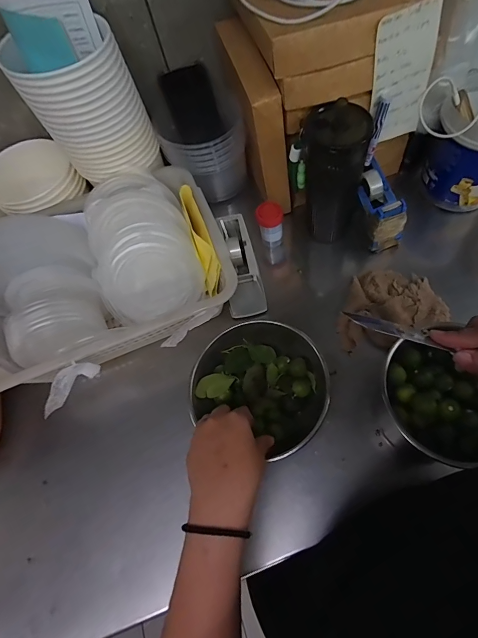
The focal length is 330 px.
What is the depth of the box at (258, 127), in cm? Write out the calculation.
Opposite edges: (236, 18), (286, 212)
Actual size ≈ 32.0 cm
Size in the image = sqrt((286 - 236)^2 + (212 - 18)^2) = 200 px
Depth = focal length * actual size / size in the image = 330 * 32.0 / 200 = 52.8 cm
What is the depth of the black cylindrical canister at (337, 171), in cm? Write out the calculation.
Opposite edges: (349, 101), (314, 239)
Actual size ≈ 21.6 cm
Size in the image = sqrt((349 - 314)^2 + (239 - 101)^2) = 142 px
Depth = focal length * actual size / size in the image = 330 * 21.6 / 142 = 50.2 cm
